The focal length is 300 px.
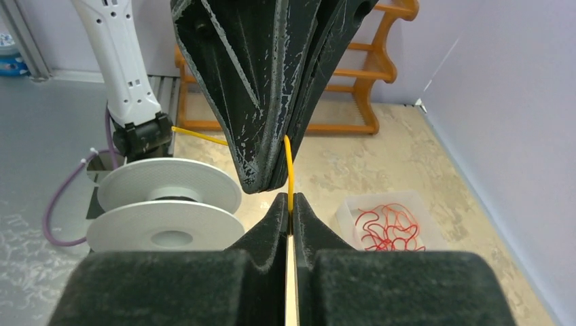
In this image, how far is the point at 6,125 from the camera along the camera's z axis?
0.568 m

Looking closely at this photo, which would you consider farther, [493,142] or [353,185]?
[493,142]

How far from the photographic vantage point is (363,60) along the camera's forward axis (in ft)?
2.613

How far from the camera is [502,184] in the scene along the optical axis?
0.692 m

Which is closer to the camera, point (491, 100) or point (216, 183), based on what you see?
point (216, 183)

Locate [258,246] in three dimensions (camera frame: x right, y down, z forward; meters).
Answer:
(-0.010, 0.022, 0.081)

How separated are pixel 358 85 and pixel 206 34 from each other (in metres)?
0.775

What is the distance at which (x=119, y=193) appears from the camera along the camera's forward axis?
15.61 inches

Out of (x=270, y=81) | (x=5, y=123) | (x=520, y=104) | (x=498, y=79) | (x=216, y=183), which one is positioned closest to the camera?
(x=270, y=81)

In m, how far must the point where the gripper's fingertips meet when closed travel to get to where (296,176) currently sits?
0.500

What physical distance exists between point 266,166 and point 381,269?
86 mm

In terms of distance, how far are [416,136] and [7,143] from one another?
3.047 feet

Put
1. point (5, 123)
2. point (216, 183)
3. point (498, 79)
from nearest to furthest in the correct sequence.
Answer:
point (216, 183), point (5, 123), point (498, 79)

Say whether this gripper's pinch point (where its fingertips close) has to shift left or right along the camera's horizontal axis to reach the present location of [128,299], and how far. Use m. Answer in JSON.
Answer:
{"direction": "left", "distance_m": 0.016}

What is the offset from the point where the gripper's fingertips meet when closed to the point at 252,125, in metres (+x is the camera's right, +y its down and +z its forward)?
(-0.015, -0.032, -0.034)

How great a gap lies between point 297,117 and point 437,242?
552mm

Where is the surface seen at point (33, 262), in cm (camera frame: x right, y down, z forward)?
(-38.6, 14.1, 43.3)

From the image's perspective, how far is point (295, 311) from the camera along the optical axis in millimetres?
62

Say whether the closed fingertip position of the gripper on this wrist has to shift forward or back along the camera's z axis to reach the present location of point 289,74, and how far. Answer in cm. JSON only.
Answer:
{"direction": "back", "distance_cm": 4.8}

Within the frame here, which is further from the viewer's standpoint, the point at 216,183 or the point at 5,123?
the point at 5,123

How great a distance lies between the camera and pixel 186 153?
2.056ft

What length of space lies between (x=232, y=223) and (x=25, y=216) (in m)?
0.362

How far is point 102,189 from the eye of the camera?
1.273 feet

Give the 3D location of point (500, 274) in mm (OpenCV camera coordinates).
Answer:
(425, 218, 599)

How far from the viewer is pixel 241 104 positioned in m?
0.120

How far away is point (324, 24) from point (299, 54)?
0.015m

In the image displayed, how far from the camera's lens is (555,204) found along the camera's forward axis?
584mm
